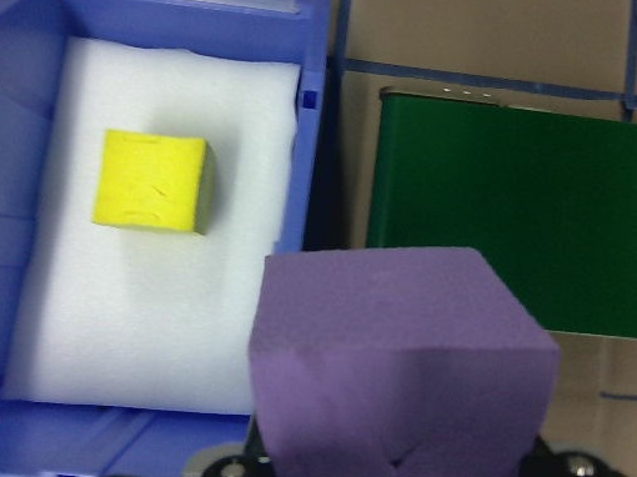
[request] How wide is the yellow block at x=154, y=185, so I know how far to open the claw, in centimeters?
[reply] 6.4 centimeters
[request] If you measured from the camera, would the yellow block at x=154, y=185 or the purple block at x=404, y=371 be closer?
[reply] The purple block
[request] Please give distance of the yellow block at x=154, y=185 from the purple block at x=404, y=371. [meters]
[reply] 0.267 meters
